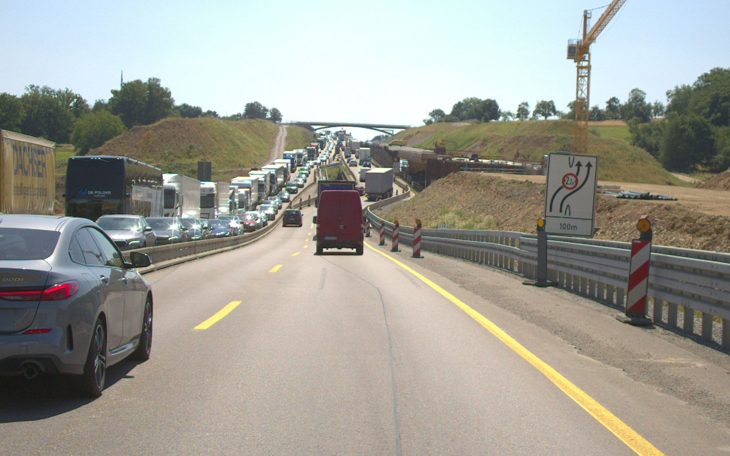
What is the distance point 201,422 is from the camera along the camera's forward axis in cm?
962

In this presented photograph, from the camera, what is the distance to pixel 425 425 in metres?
9.45

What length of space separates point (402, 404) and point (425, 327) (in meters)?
6.88

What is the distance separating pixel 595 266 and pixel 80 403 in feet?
59.5

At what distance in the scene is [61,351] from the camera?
9.12m

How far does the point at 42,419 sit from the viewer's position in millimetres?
9554

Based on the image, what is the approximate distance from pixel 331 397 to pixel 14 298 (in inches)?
120

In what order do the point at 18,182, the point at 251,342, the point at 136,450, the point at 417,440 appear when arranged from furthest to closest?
the point at 18,182, the point at 251,342, the point at 417,440, the point at 136,450

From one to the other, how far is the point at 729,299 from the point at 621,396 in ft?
16.5

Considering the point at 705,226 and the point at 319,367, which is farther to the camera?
the point at 705,226

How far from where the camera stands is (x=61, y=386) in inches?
363

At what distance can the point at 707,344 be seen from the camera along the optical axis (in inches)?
647

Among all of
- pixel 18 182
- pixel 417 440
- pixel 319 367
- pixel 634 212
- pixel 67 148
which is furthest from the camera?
pixel 634 212

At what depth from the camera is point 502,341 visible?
15.7m

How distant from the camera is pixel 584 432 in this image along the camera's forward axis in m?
9.45

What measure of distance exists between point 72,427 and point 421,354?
17.8 ft

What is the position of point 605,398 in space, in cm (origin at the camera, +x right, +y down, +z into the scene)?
(198, 139, 1118)

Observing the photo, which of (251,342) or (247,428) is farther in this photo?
(251,342)

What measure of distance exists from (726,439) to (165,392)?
4.46 metres

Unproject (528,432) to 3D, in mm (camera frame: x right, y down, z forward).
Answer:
(1136, 1405, 9397)

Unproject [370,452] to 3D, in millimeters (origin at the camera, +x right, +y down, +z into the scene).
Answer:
(33, 1384, 8410)

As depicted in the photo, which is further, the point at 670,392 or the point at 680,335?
the point at 680,335

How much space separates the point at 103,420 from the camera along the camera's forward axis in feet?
31.1
